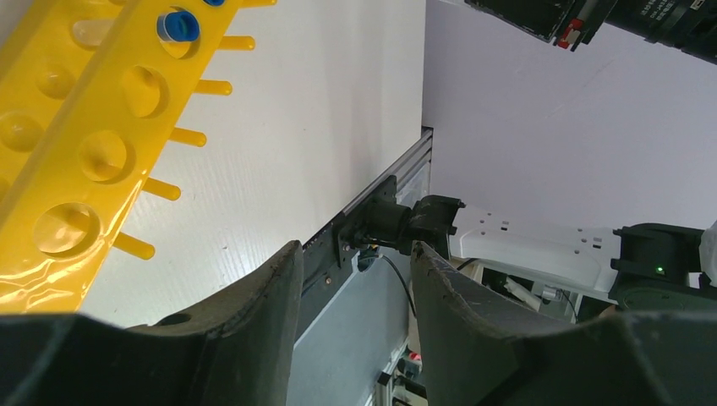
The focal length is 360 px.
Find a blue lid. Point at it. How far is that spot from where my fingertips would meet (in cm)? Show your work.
Where the fingertips would meet: at (356, 248), depth ≈ 14.9 cm
Blue lid: at (180, 20), depth ≈ 16.2 cm
Ahead = object depth - fingertip depth = 16.2 - 14.9 = 1.3 cm
Right of the fingertips ≈ -8.0 cm
Down from the fingertips ≈ -10.1 cm
Distance = √(ahead² + right² + down²) = √(1.3² + (-8.0)² + (-10.1)²) = 12.9 cm
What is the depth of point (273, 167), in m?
0.373
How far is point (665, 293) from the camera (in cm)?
36.9
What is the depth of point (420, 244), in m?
0.146
